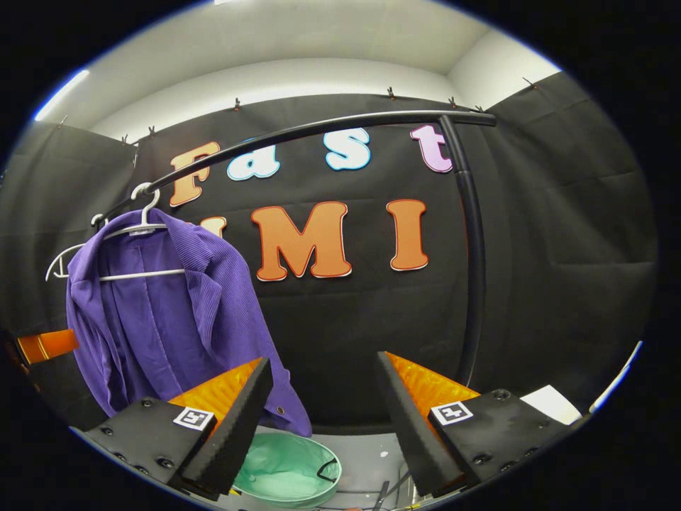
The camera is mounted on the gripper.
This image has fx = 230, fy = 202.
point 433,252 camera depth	921 millimeters
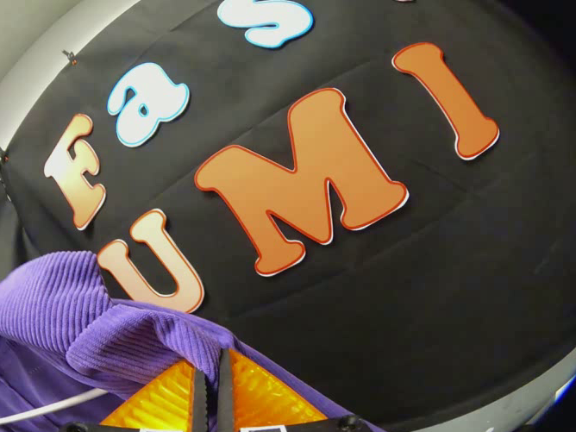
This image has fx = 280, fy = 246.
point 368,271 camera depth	617 millimeters
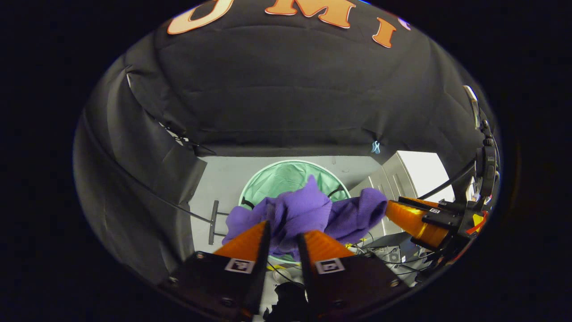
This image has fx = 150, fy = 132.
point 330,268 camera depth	56 millimeters
